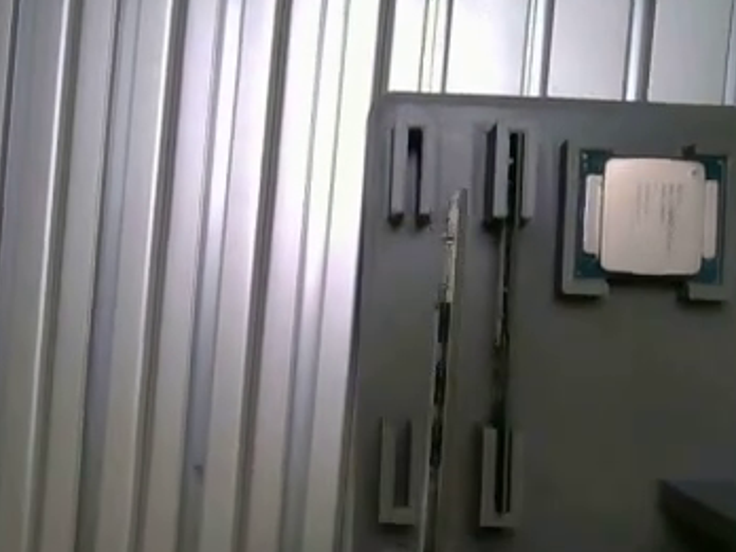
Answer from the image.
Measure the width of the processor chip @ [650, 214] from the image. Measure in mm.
45
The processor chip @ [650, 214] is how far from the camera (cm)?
30
